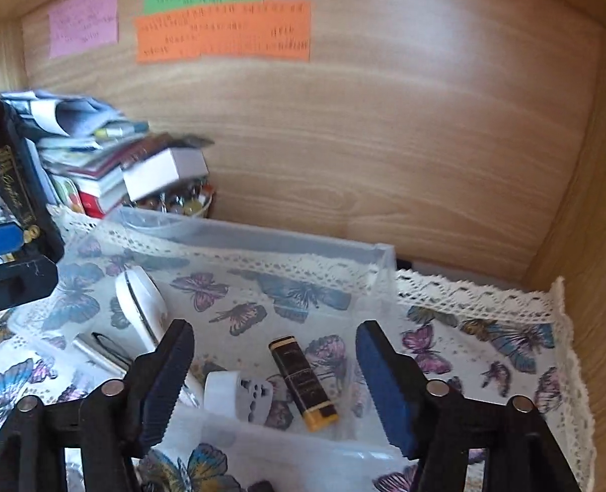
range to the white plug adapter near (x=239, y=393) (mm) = 167
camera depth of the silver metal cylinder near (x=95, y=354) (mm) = 209
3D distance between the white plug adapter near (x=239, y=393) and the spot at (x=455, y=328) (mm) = 211
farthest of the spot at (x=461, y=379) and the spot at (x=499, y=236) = spot at (x=499, y=236)
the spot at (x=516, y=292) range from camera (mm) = 279
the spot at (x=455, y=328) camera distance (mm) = 268
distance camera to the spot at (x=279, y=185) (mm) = 359
